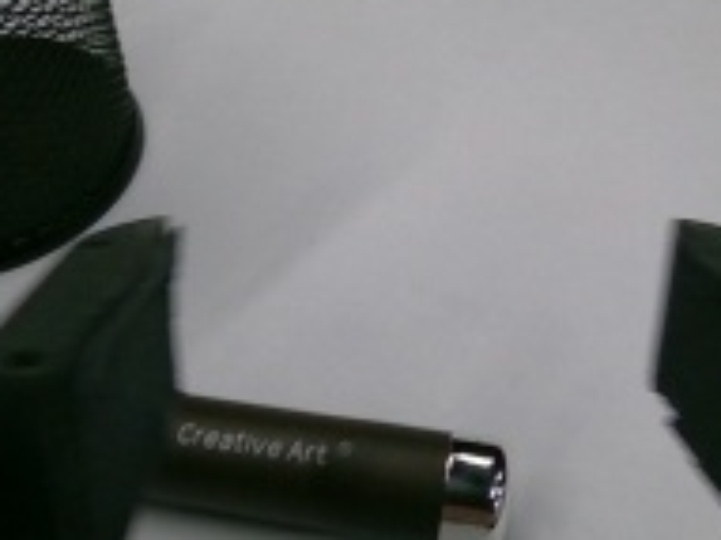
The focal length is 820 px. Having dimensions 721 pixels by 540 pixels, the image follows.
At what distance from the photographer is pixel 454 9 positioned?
0.24 metres

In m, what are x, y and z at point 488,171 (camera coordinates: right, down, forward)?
(0.032, -0.024, 0.201)

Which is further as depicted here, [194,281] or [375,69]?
[375,69]

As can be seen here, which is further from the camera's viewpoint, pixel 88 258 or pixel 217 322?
pixel 217 322

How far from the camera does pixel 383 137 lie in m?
0.21

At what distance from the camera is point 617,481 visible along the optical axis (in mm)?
149

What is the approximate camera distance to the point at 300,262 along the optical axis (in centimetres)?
18.1

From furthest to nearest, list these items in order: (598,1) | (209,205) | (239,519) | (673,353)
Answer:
(598,1) > (209,205) > (239,519) > (673,353)

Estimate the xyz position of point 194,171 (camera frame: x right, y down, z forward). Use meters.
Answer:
(-0.040, -0.024, 0.199)

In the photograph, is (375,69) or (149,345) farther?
(375,69)

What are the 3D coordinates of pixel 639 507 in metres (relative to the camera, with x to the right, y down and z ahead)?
(0.050, 0.043, 0.146)

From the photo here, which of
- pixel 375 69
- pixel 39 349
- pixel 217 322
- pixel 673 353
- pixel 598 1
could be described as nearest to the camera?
pixel 39 349

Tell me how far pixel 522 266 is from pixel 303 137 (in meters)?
0.07

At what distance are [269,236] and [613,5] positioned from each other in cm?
13.7

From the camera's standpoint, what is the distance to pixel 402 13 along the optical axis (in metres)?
0.24

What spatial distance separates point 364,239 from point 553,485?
0.224ft

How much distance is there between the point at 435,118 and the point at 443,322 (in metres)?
0.07

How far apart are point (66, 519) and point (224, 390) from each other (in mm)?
90

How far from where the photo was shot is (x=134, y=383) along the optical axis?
0.08 metres

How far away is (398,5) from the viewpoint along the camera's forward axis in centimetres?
24.7

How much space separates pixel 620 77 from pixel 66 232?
151mm

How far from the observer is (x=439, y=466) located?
0.419 ft

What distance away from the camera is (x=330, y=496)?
0.13m
